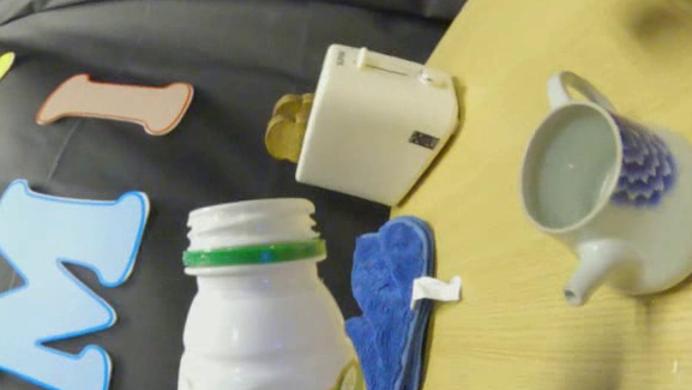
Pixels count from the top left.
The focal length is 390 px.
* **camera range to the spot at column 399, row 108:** 42 cm
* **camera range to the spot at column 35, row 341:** 37 cm
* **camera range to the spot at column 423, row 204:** 52 cm
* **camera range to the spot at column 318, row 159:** 51 cm
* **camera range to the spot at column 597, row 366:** 16 cm
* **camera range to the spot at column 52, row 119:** 58 cm
